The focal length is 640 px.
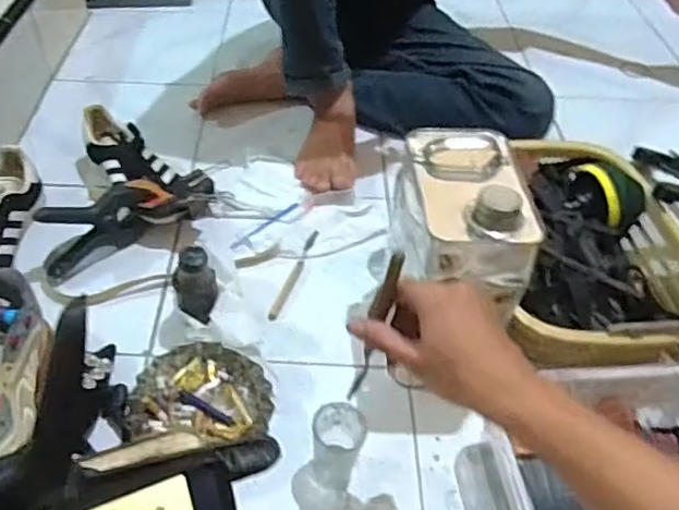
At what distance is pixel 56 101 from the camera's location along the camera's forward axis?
1065 millimetres

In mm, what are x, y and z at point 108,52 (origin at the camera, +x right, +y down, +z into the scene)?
(-456, -400, 1210)

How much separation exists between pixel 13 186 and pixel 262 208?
0.337 metres

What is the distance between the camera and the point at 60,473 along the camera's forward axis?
306mm

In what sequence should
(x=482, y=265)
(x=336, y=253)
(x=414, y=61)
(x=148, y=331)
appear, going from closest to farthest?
(x=482, y=265) → (x=148, y=331) → (x=336, y=253) → (x=414, y=61)

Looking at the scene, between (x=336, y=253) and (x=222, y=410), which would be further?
(x=336, y=253)

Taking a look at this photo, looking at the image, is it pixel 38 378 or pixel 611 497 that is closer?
pixel 611 497

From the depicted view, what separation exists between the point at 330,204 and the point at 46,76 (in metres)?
0.581

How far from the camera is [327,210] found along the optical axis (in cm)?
90.6

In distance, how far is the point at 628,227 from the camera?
870 millimetres

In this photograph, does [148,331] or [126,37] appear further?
[126,37]

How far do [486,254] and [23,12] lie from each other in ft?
2.838

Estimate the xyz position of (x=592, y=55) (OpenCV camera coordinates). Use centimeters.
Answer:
(48.9, -39.2, 129.3)

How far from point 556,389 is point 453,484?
279 millimetres

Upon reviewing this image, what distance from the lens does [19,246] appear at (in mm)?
799

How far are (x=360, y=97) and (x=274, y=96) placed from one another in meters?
0.150

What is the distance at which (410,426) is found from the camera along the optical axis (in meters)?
0.701

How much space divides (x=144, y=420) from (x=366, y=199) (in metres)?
0.451

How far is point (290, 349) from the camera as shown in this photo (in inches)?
29.78

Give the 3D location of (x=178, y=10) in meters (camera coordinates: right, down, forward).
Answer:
(-0.347, -0.526, 1.327)

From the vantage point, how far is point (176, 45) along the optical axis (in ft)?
4.078

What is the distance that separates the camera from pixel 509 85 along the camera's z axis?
3.188 feet

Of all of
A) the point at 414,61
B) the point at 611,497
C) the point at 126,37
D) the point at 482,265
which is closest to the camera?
the point at 611,497
